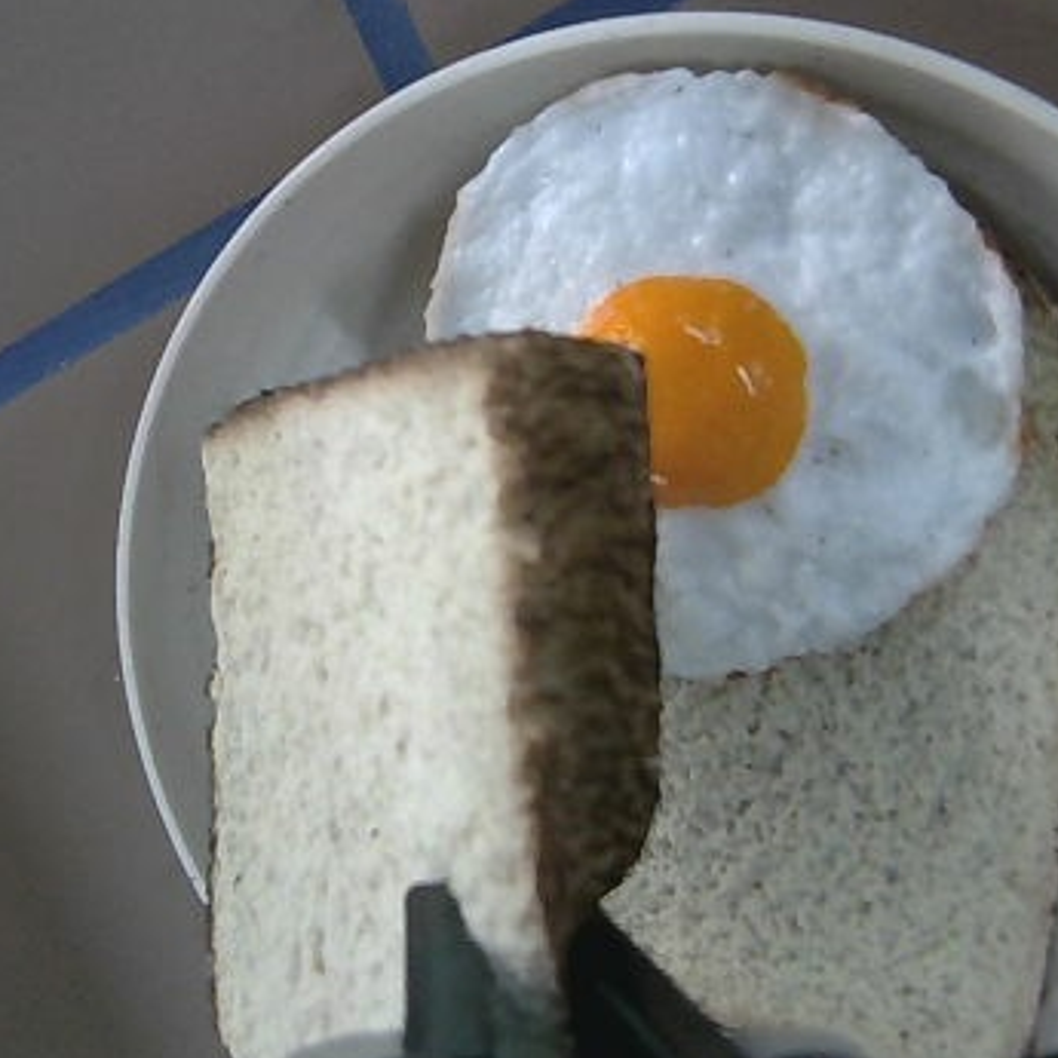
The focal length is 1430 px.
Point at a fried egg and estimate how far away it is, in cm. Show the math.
Pixel: (719, 222)
Edge pixels: (573, 97), (922, 589)
Size in the image = sqrt((922 - 573)^2 + (589 - 97)^2) = 603 px
Real size ≈ 8.9 cm
Distance = focal length * real size / size in the image = 1430 * 8.9 / 603 = 21.1 cm
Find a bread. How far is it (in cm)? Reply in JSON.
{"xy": [430, 519], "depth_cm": 15.0}
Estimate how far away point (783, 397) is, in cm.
20.1
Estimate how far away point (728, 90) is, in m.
0.206
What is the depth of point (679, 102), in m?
0.208
